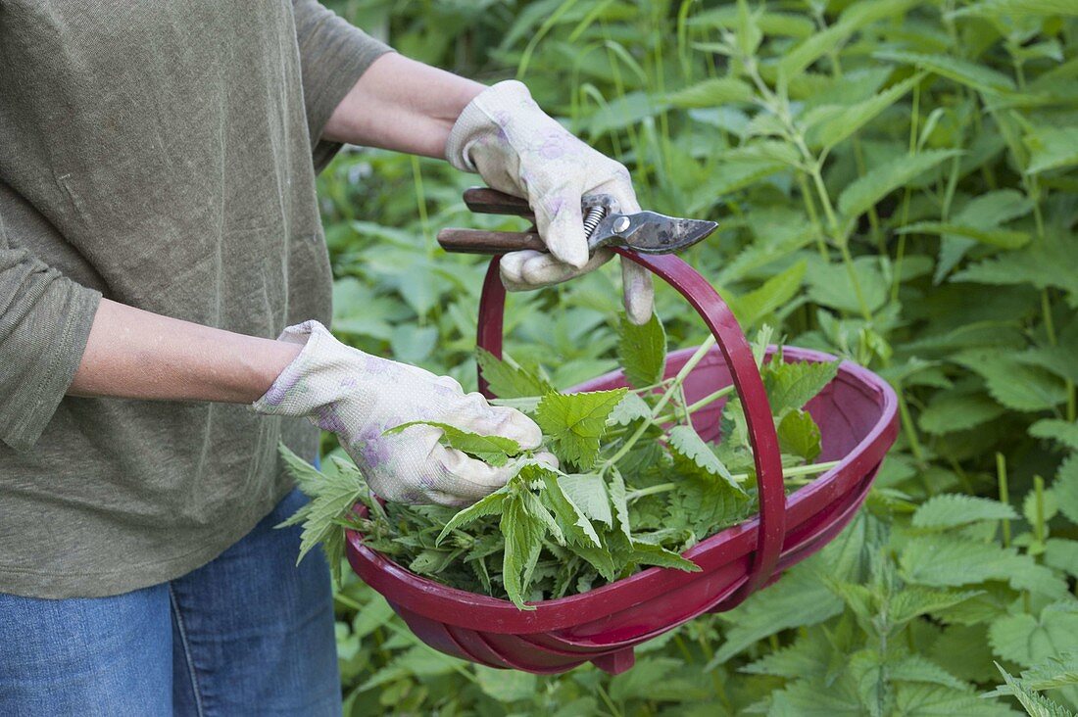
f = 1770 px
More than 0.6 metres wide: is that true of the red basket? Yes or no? No
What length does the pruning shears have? Around 0.22 metres long.
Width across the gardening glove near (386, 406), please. I'd put it at 0.09 metres.
